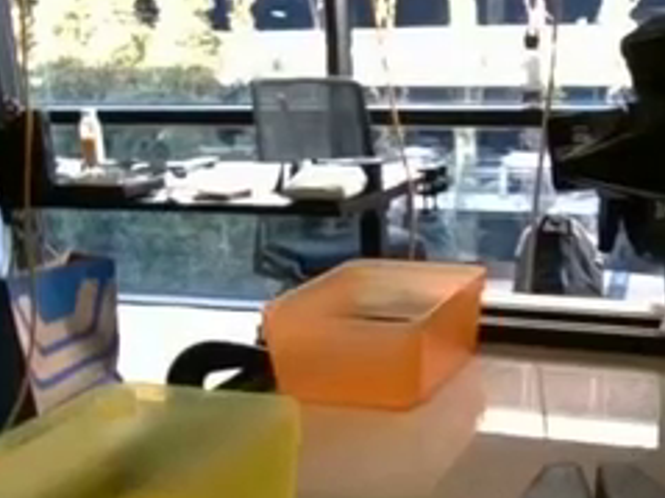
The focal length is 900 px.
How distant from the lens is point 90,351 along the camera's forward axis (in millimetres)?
3147

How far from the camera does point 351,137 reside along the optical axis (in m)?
3.517

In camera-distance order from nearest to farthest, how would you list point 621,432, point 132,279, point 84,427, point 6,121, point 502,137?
point 84,427 → point 621,432 → point 6,121 → point 502,137 → point 132,279

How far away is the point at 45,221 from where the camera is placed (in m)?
3.278

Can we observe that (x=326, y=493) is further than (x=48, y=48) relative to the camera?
No

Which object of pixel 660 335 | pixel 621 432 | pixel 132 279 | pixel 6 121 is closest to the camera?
pixel 621 432

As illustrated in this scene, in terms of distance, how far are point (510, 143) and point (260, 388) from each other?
2829 mm

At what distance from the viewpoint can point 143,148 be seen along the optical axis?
382.0cm

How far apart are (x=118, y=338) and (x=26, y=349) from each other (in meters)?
0.464

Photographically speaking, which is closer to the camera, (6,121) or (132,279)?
(6,121)

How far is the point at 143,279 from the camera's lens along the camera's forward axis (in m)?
3.788

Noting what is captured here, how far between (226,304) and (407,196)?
1.482m

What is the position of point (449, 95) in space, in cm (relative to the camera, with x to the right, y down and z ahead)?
(44.4, -56.5, 341.1)

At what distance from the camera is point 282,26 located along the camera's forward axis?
3566 millimetres

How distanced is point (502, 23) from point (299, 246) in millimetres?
1081

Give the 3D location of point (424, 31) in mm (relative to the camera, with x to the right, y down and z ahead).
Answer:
(349, -788, 3398)

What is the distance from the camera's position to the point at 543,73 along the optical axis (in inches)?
126.50

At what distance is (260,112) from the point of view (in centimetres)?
353.6

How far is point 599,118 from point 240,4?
3.130 meters

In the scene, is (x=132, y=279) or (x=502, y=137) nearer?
(x=502, y=137)

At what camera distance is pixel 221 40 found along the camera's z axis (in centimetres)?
365.0

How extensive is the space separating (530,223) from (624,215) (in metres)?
2.547

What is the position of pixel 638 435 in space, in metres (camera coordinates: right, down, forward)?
(0.201, 0.122, 0.564)
